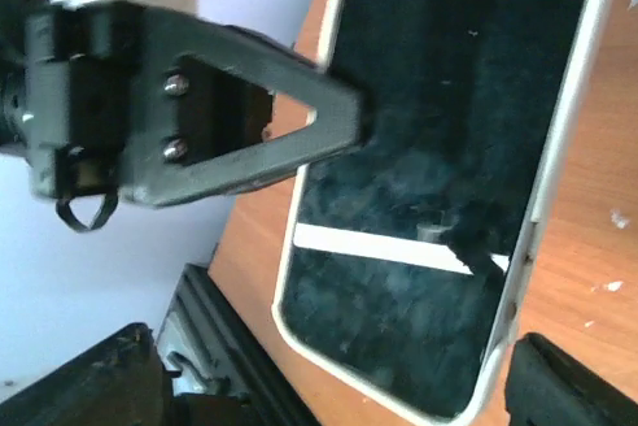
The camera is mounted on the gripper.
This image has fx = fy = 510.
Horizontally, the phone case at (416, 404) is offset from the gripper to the right.
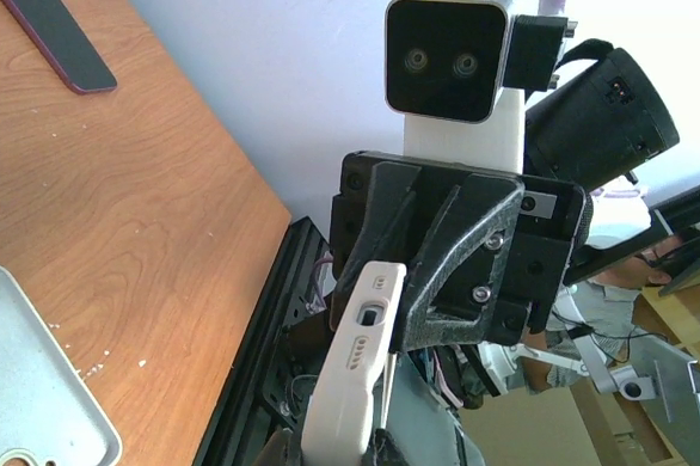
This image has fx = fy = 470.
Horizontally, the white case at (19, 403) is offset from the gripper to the left.
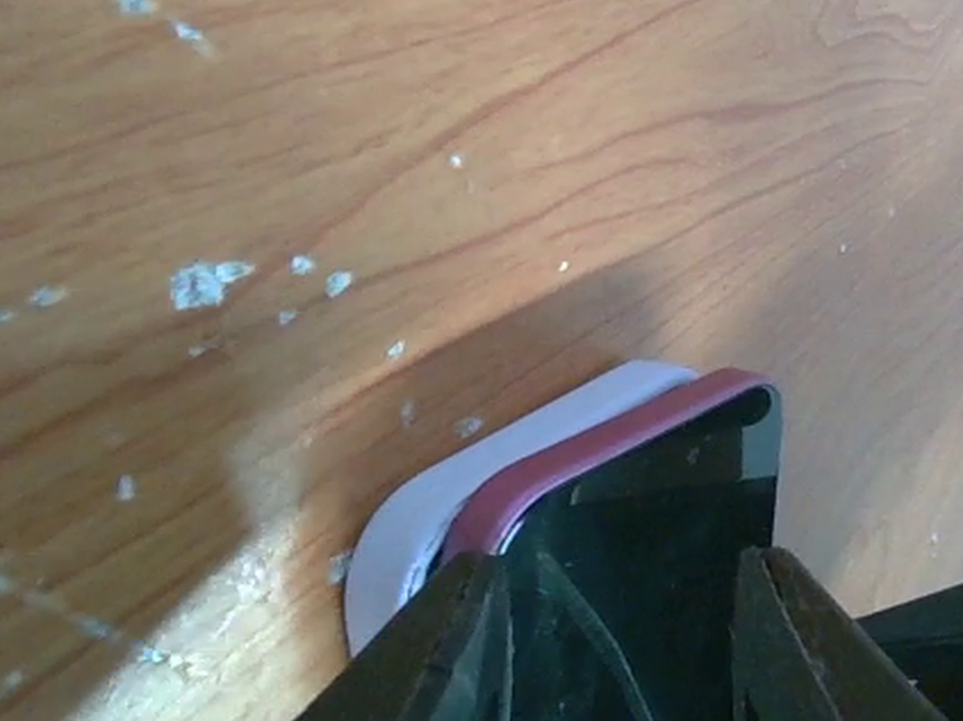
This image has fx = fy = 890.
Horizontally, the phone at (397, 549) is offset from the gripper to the left.
